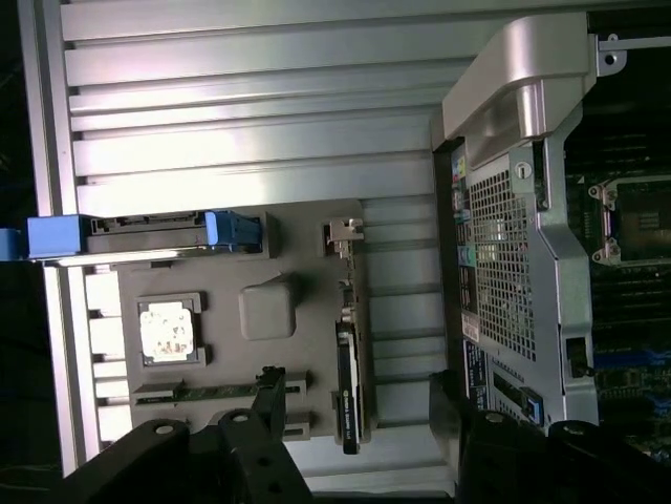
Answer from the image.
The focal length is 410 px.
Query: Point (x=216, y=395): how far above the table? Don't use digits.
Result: Twenty-four millimetres
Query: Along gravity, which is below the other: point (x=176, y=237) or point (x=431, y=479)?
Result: Point (x=431, y=479)
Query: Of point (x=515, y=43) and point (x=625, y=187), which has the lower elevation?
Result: Point (x=625, y=187)
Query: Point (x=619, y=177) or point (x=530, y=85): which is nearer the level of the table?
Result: Point (x=619, y=177)
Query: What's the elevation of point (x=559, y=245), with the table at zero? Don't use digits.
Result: One hundred sixty-one millimetres
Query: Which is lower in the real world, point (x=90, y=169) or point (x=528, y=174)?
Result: Point (x=90, y=169)
